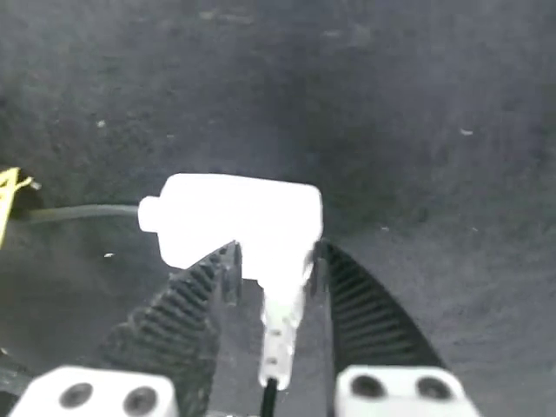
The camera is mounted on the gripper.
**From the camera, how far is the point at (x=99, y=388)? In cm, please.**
7.4 cm

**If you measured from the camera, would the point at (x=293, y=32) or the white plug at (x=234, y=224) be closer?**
the point at (x=293, y=32)

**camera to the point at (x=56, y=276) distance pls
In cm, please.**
16.7 cm

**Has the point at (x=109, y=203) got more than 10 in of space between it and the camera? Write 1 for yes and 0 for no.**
0

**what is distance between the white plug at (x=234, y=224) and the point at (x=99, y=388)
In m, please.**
0.062 m

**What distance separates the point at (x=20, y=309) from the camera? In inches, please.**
7.3 in

